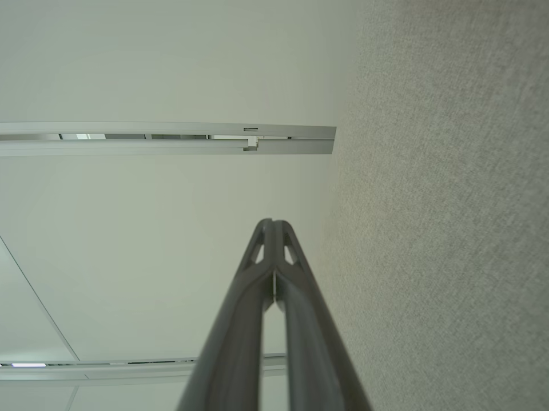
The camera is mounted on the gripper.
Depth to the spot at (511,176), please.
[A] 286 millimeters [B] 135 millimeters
[B] 135 millimeters
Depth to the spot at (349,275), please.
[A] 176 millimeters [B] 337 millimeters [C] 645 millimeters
[B] 337 millimeters
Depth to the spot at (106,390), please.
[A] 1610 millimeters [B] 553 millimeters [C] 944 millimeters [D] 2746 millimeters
[C] 944 millimeters
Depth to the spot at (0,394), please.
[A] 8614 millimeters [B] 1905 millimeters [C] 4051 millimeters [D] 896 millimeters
[D] 896 millimeters
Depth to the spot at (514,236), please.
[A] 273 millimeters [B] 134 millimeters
[B] 134 millimeters
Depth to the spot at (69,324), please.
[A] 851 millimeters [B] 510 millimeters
[A] 851 millimeters
